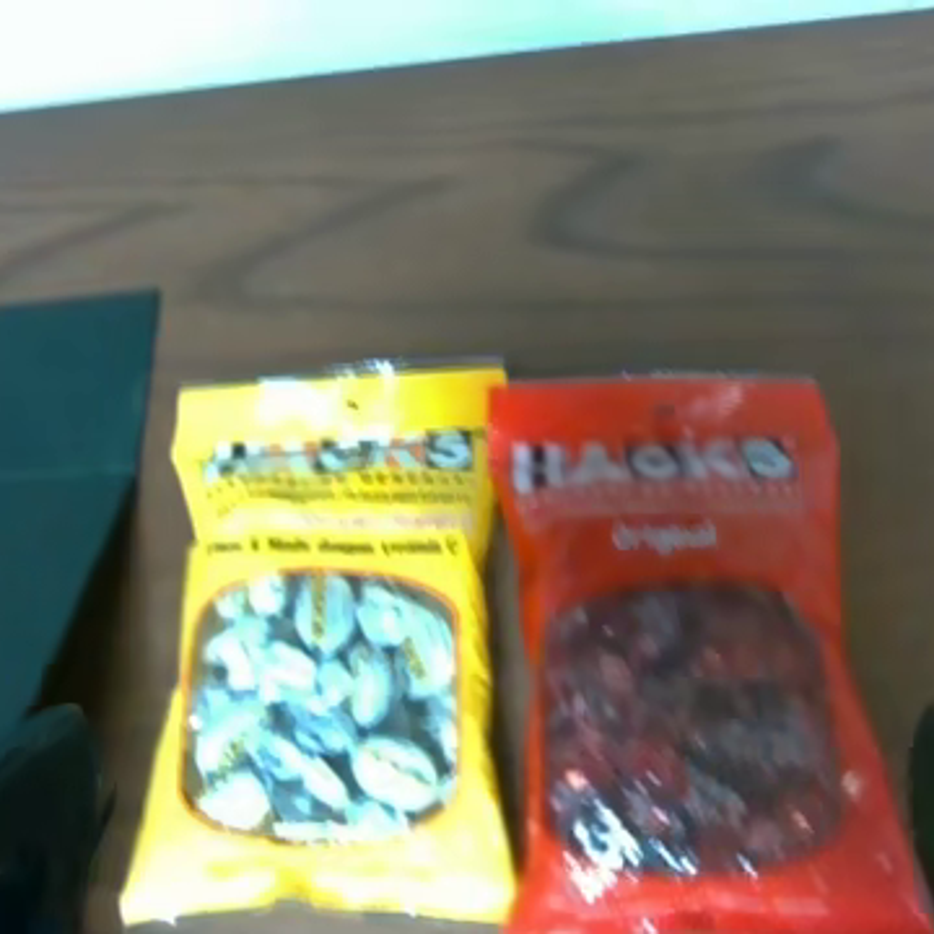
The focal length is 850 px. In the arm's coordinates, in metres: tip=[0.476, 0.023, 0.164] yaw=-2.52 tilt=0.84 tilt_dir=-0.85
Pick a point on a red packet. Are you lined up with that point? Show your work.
Red packet: at (714, 826)
Spot straight below the gripper: (548, 805)
Offset right in the picture ≈ 0.045 m
Offset up in the picture ≈ -0.005 m
Picture right, in the arm's axes = (cos(yaw), sin(yaw)) = (cos(-2.52), sin(-2.52)) = (-0.813, -0.582)
Picture up, in the arm's axes = (-sin(yaw), cos(yaw)) = (0.582, -0.813)
Move = offset right × picture right + offset up × picture up = 0.045 × (-0.813, -0.582) + (-0.005) × (0.582, -0.813) = (-0.039, -0.022) m
Target = tip + move = (0.476, 0.023) + (-0.039, -0.022) = (0.437, 0.001) m
Distance to move = √((-0.039)² + (-0.022)²) = 0.045 m
Lined up (within 0.02 m)? 0.045 ≥ 0.02, so no
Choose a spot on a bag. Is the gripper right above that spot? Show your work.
Bag: at (323, 795)
Spot straight below the gripper: (548, 805)
Offset right in the picture ≈ -0.062 m
Offset up in the picture ≈ 0.003 m
Picture right, in the arm's axes = (cos(yaw), sin(yaw)) = (cos(-2.52), sin(-2.52)) = (-0.813, -0.582)
Picture up, in the arm's axes = (-sin(yaw), cos(yaw)) = (0.582, -0.813)
Move = offset right × picture right + offset up × picture up = -0.062 × (-0.813, -0.582) + 0.003 × (0.582, -0.813) = (0.052, 0.034) m
Target = tip + move = (0.476, 0.023) + (0.052, 0.034) = (0.528, 0.057) m
Distance to move = √(0.052² + 0.034²) = 0.062 m
Lined up (within 0.02 m)? 0.062 ≥ 0.02, so no
